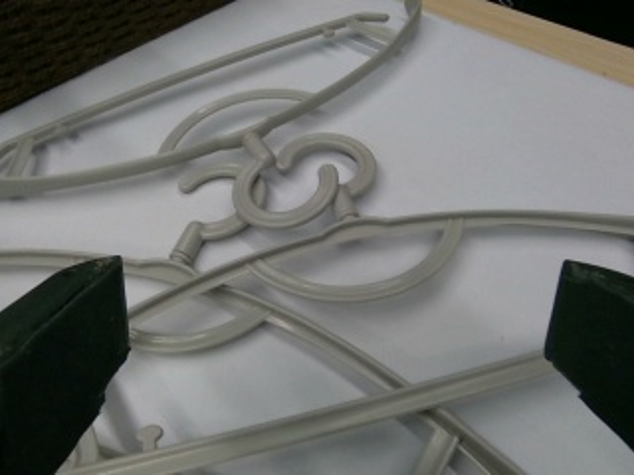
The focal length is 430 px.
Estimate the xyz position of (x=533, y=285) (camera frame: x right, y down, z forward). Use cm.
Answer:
(11.6, 2.6, 23.7)

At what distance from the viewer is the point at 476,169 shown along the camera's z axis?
11.42 inches

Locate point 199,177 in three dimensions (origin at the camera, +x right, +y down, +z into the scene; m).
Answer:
(-0.080, -0.041, 0.286)

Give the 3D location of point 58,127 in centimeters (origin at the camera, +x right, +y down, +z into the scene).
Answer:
(-20.0, -8.5, 32.1)

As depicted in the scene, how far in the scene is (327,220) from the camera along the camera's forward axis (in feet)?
0.874

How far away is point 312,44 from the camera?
387 millimetres

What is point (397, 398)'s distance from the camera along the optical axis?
0.658ft

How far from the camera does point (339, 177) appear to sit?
0.946 feet

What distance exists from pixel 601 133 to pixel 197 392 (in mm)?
311

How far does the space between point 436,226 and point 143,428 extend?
0.190m

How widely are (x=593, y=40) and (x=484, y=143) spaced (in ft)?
0.724

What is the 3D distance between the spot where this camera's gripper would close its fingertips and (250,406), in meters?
0.120

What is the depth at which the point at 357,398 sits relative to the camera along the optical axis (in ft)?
0.664

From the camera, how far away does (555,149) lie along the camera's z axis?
299 mm

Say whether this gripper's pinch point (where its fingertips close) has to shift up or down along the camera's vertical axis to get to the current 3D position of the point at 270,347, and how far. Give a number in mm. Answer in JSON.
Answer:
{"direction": "down", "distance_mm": 49}

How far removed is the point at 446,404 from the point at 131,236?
20.1 centimetres

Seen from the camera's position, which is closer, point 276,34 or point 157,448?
point 157,448

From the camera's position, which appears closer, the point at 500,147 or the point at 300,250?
the point at 300,250

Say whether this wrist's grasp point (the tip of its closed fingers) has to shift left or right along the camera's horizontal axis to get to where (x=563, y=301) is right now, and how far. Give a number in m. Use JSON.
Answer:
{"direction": "right", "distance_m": 0.046}

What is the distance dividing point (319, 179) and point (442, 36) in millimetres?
212

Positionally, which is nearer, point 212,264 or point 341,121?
point 212,264

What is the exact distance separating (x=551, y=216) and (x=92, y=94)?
0.360 m

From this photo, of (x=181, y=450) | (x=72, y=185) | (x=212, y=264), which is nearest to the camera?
(x=181, y=450)

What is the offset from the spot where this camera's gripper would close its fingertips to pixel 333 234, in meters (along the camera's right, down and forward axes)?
(0.007, -0.008, 0.141)

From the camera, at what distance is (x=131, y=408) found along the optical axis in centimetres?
20.1

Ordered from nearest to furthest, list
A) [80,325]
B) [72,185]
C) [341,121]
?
[80,325], [72,185], [341,121]

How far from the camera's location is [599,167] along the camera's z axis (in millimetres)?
288
